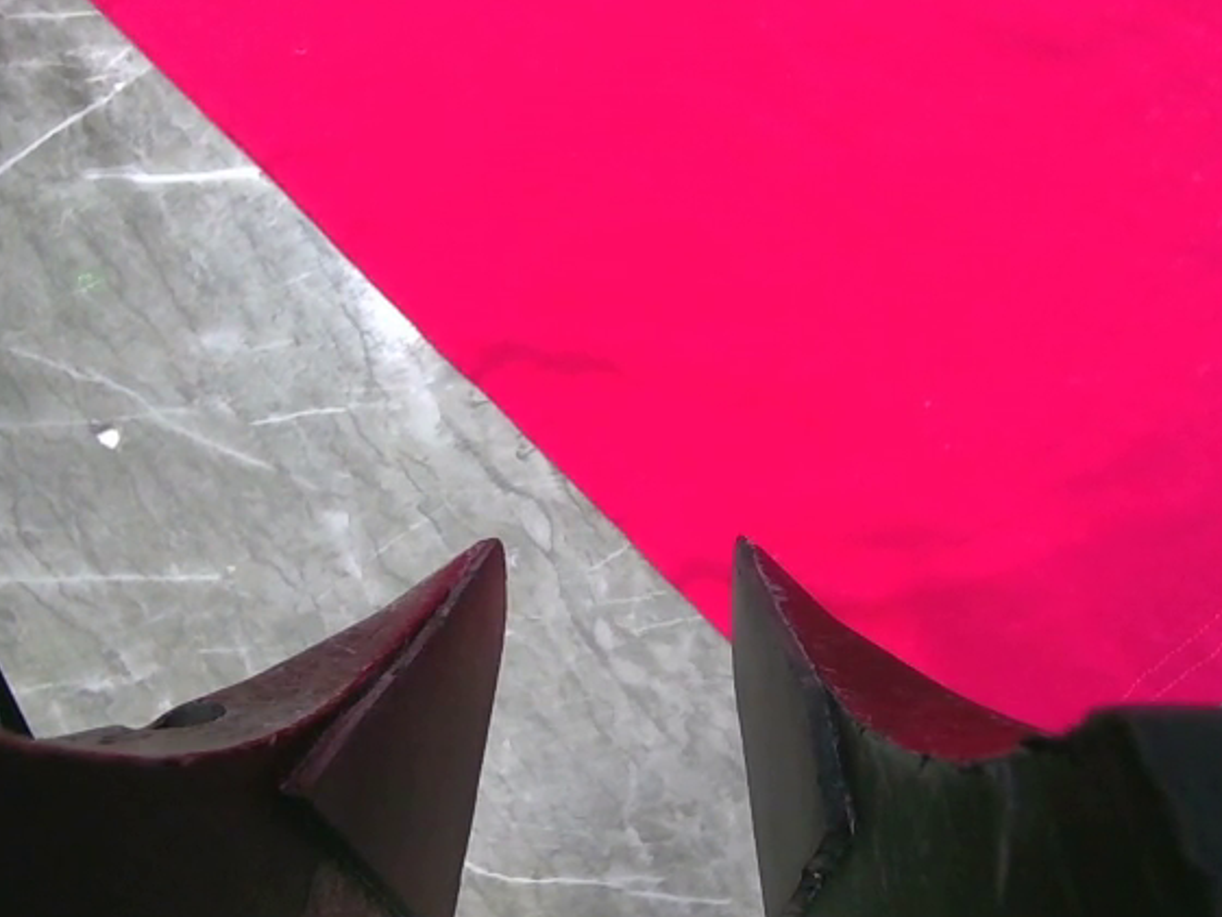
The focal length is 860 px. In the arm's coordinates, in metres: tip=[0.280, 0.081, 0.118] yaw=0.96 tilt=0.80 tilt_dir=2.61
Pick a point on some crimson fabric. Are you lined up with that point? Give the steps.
Crimson fabric: pixel (885, 260)
Spot straight below the gripper: (659, 492)
Gap right in the image ≈ 0.065 m
Gap up in the image ≈ 0.068 m
Image right, in the arm's axes = (cos(yaw), sin(yaw)) = (cos(0.96), sin(0.96)) = (0.574, 0.819)
Image up, in the arm's axes = (-sin(yaw), cos(yaw)) = (-0.819, 0.574)
Move = gap right * image right + gap up * image up = 0.065 * (0.574, 0.819) + 0.068 * (-0.819, 0.574) = (-0.018, 0.092) m
Goal = tip + move = (0.280, 0.081) + (-0.018, 0.092) = (0.262, 0.173) m
Distance to move = sqrt((-0.018)^2 + 0.092^2) = 0.094 m
Lined up (within 0.02 m)? 0.094 >= 0.02, so no
